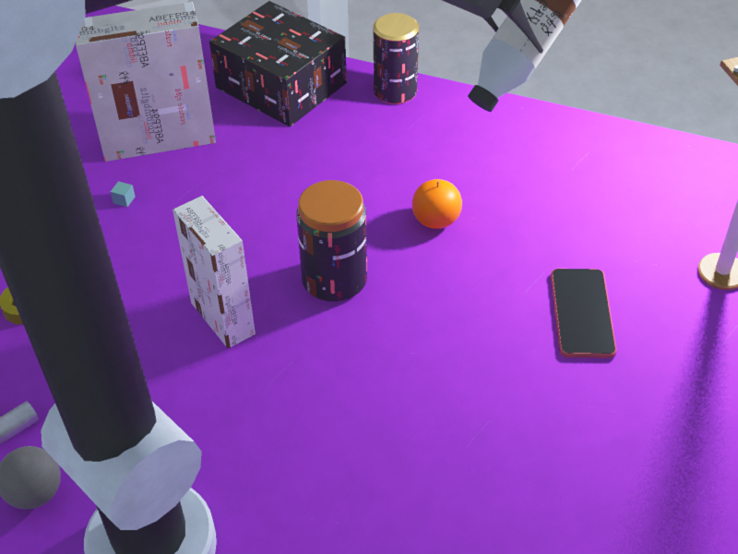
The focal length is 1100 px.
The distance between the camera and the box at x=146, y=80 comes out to one hundred forty-nine centimetres.
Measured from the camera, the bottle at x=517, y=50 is one hundred twelve centimetres away.
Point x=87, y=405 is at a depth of ninety centimetres.
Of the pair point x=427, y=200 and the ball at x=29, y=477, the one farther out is point x=427, y=200.
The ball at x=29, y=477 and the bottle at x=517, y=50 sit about sixty-seven centimetres from each other.
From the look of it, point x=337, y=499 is one hundred twenty centimetres from the camera.
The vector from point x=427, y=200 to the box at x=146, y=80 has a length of forty-two centimetres.
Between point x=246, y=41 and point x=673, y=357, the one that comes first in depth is point x=673, y=357.
